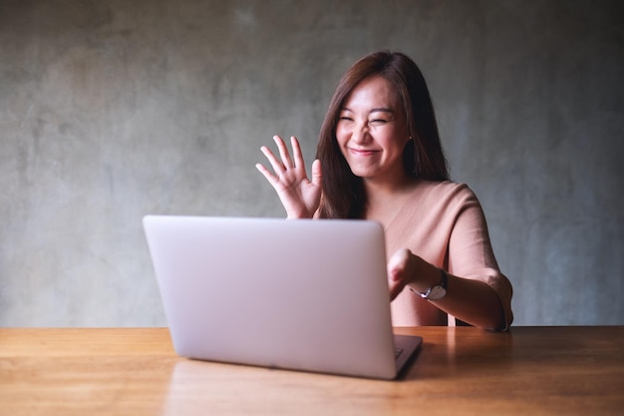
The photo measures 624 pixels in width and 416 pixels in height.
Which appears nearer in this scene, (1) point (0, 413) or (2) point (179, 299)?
(1) point (0, 413)

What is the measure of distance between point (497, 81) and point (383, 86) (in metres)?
1.99

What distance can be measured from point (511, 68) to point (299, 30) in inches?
46.3

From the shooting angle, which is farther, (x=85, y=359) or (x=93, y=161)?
(x=93, y=161)

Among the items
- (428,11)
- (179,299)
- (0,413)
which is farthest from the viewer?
(428,11)

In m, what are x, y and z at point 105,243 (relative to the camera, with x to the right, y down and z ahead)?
(-1.15, 0.20, 3.75)

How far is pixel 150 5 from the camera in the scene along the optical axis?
367cm

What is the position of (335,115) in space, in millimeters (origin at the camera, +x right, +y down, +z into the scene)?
(68, -267, 1946)

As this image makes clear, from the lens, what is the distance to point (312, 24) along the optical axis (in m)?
3.68

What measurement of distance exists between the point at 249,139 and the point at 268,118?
6.1 inches

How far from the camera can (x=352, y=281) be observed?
96 cm

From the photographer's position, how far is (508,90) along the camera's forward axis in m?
3.69

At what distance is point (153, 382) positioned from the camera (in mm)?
1050

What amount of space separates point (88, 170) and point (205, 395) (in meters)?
2.97

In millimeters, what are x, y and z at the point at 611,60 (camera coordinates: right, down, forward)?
(1631, -803, 3674)

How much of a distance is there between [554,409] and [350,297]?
1.04 feet

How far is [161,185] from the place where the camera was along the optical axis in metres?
3.72

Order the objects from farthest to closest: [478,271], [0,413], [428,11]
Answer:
[428,11], [478,271], [0,413]

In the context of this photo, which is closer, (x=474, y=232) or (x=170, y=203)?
(x=474, y=232)

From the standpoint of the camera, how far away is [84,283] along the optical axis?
377 cm

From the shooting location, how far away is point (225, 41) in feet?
12.1

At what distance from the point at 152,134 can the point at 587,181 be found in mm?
2408

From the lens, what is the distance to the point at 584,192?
3705 mm
